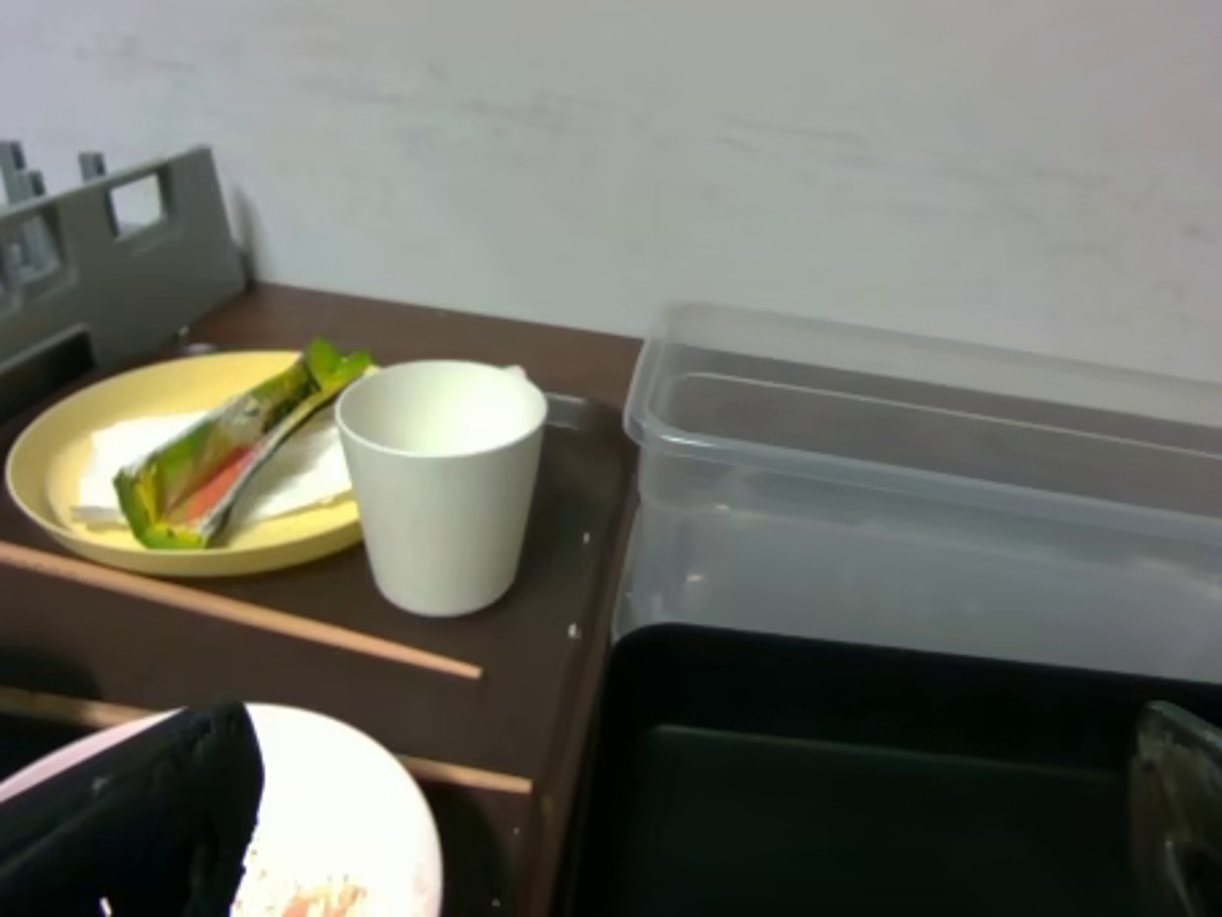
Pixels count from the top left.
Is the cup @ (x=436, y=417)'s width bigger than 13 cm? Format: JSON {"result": false}
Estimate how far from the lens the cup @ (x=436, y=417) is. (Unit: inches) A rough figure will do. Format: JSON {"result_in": 14}
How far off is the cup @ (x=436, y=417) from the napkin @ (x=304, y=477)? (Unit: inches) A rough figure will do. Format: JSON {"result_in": 4}
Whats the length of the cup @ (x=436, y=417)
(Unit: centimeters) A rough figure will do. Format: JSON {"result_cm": 10}
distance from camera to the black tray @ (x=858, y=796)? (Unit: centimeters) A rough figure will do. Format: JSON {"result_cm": 30}
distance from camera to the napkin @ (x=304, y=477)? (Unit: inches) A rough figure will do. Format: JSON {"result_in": 16}
